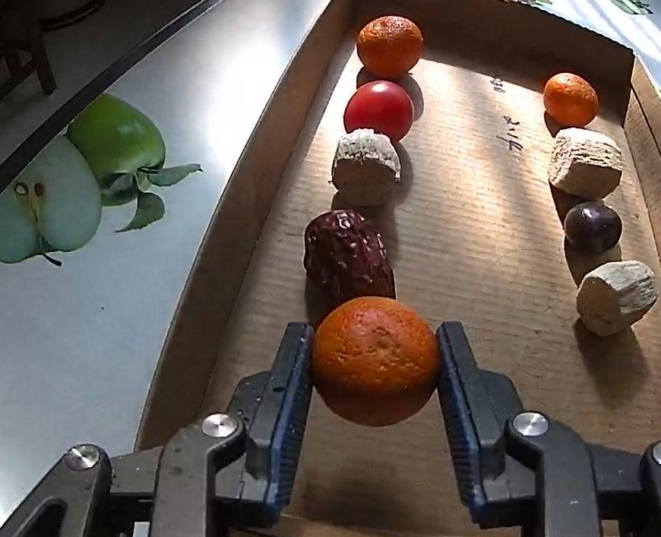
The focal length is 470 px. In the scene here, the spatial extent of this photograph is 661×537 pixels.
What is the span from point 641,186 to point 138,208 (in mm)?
262

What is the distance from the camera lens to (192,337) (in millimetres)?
132

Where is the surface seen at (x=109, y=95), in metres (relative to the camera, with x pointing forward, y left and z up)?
(0.182, 0.100, 0.074)

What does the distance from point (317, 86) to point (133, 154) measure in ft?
0.32

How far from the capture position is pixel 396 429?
0.15m

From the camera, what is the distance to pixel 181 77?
0.20 meters

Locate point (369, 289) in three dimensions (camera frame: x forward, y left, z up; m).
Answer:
(0.151, -0.013, -0.007)

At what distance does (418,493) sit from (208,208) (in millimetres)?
132

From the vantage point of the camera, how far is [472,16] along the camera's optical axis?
0.842 ft

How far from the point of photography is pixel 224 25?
220 millimetres

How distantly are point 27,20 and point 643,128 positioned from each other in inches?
61.10

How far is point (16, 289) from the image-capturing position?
0.15 meters

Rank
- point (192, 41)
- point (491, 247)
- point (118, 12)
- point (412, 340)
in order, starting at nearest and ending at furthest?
point (412, 340) → point (491, 247) → point (192, 41) → point (118, 12)

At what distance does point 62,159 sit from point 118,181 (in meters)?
0.03

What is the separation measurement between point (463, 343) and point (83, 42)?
1.79m

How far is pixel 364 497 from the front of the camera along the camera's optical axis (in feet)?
0.44

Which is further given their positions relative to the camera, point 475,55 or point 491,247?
point 475,55

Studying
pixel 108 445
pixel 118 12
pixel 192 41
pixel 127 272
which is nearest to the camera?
pixel 108 445

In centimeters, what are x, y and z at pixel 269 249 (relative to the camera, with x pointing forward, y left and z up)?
(17.6, 2.3, 0.7)

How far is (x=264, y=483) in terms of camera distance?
74mm

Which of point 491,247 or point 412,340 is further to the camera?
point 491,247

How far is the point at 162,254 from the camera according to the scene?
0.17 m

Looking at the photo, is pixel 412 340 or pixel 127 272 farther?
pixel 127 272
